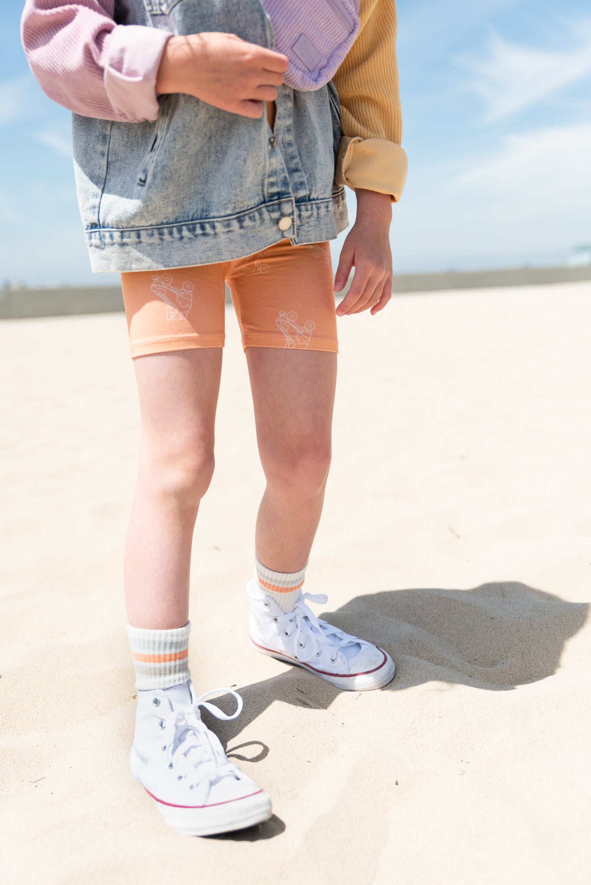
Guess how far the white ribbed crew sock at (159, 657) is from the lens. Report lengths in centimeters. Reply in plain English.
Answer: The white ribbed crew sock at (159, 657) sits about 95.1 cm away.
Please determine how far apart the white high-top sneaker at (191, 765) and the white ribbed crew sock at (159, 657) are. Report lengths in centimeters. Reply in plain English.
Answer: It comes to 11.3 cm.
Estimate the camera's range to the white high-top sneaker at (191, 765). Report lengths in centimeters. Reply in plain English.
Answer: 91.9 cm or so.
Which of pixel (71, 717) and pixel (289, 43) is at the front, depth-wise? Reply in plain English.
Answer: Pixel (289, 43) is closer.
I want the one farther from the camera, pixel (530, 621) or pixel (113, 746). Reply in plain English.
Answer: pixel (530, 621)
